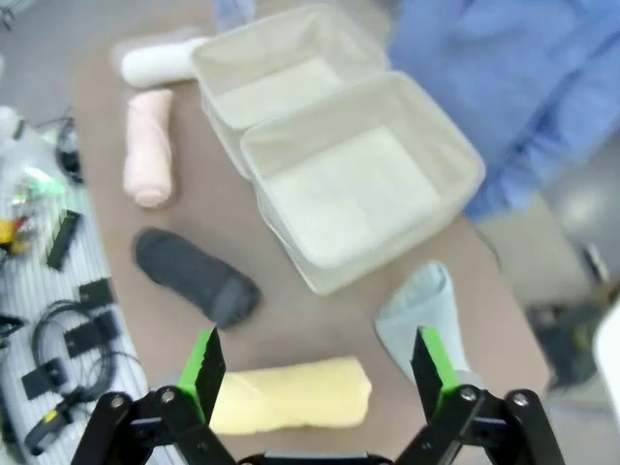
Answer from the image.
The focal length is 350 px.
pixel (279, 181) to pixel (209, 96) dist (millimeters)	183
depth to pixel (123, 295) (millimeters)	529
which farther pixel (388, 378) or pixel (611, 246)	pixel (611, 246)
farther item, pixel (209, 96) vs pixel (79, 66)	pixel (79, 66)
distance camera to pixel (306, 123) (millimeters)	509
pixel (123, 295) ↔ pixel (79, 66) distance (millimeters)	642
